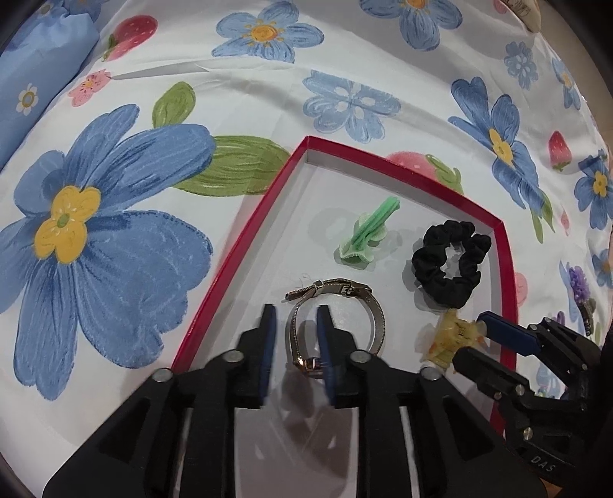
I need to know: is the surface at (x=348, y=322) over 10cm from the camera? Yes
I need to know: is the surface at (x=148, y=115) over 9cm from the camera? Yes
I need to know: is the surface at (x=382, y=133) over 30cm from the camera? No
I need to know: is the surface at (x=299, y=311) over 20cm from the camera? No
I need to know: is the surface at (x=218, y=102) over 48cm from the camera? No
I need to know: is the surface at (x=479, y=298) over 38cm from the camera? No
